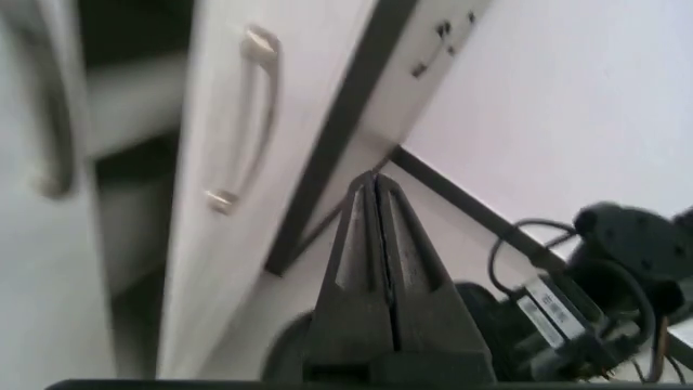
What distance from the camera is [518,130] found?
39.99 inches

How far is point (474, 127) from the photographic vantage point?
102.4 centimetres

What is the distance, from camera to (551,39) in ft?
2.887

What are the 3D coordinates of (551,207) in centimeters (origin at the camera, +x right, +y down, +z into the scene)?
(61.4, 2.8, 103.8)

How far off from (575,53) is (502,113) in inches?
8.58

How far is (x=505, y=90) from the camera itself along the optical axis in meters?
0.976

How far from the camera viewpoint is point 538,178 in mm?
1024

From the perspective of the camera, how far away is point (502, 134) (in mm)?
1021

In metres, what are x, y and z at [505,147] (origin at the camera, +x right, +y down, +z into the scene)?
(0.468, -0.147, 1.025)

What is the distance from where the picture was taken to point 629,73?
855 mm

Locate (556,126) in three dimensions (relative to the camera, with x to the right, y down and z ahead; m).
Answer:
(0.592, -0.202, 0.980)

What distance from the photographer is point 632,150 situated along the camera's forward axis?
91.5 cm

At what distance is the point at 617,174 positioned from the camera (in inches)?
38.08
